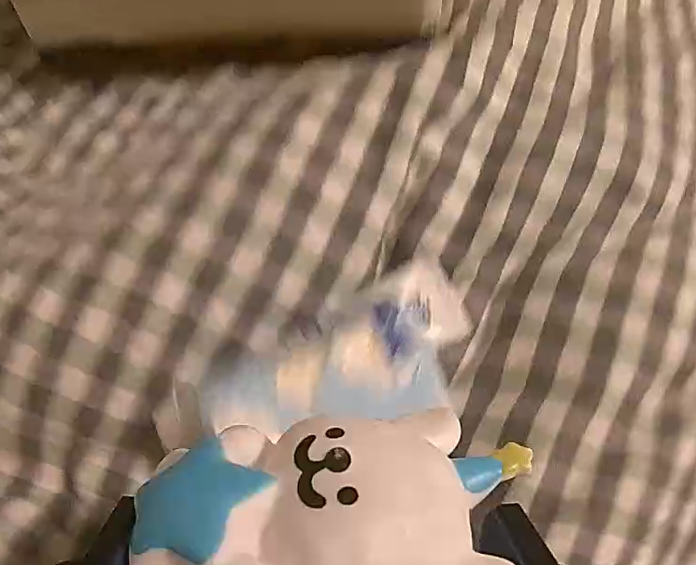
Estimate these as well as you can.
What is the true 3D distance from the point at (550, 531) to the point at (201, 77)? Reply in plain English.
roughly 0.264 m
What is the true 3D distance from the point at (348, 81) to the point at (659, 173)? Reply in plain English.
roughly 0.146 m
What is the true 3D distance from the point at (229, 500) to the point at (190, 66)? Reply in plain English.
roughly 0.257 m
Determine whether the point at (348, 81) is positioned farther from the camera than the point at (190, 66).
no
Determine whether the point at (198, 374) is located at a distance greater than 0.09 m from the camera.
yes
